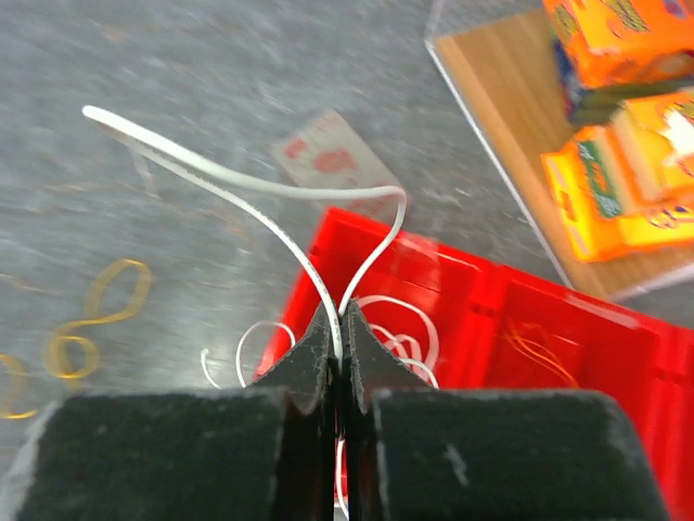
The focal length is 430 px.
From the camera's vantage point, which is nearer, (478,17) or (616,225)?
(616,225)

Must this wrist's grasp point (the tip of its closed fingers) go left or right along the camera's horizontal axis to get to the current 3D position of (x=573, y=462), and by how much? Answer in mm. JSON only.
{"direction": "right", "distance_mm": 19}

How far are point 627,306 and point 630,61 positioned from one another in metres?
0.19

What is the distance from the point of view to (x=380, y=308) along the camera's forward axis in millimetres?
344

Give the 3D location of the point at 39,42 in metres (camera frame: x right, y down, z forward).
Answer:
(-0.309, -0.220, 0.424)

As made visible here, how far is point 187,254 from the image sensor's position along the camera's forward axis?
1.182 feet

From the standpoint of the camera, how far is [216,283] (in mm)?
353

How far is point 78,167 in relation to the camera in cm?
38.3

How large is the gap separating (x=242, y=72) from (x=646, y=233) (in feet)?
1.26

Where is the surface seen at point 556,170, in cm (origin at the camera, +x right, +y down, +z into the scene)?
(18.8, -8.0, 37.3)

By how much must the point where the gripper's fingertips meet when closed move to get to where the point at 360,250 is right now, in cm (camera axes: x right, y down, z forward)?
(1.4, -2.6, 16.3)

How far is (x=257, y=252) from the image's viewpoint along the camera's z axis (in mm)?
362

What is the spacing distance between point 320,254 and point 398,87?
0.23m

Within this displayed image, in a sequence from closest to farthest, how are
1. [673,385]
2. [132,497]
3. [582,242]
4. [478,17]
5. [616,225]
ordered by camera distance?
[132,497], [673,385], [616,225], [582,242], [478,17]

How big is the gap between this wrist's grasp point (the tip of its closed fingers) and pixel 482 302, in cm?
15.3

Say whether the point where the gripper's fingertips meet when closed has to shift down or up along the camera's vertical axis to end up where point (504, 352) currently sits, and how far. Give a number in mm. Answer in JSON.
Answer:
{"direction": "down", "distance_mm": 54}

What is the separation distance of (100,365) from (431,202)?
30.5 centimetres

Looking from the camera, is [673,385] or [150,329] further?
[150,329]

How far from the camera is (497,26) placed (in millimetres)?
427

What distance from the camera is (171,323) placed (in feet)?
1.12

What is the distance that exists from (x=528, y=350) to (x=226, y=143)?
31.8cm

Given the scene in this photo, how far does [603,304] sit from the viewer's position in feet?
0.90

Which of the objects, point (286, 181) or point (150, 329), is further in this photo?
point (286, 181)

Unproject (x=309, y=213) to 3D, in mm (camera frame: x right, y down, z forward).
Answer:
(-31, -42, 373)

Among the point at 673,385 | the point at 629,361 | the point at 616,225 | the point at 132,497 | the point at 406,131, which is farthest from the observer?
the point at 406,131

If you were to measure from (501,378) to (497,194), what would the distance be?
161 mm

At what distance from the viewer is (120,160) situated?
1.266 feet
